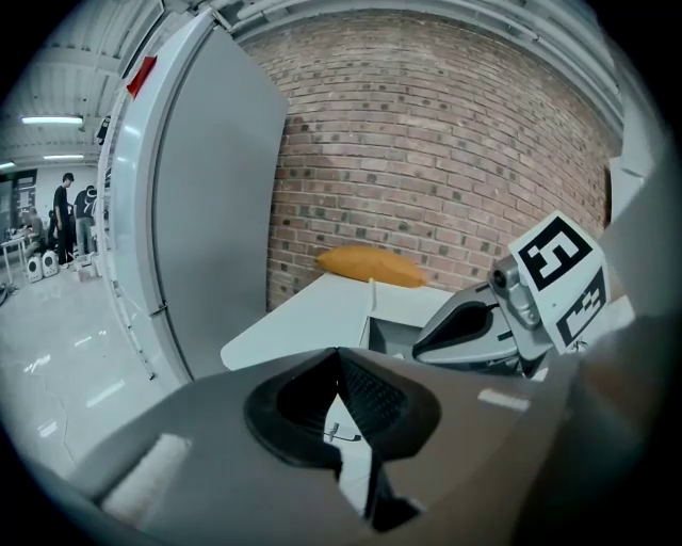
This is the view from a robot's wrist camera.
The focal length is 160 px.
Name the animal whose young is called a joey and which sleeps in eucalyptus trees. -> The koala
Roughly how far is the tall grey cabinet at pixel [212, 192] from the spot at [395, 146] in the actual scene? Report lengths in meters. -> 0.708 metres.
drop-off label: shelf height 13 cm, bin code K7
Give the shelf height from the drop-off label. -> 13 cm
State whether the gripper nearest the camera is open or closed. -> Partly open
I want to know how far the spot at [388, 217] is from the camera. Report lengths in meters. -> 0.646 metres.
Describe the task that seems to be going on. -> Grippers seem to be working around a white table with an open drawer or bin beside a brick wall.
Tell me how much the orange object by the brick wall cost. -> I can't tell its price from a photo.
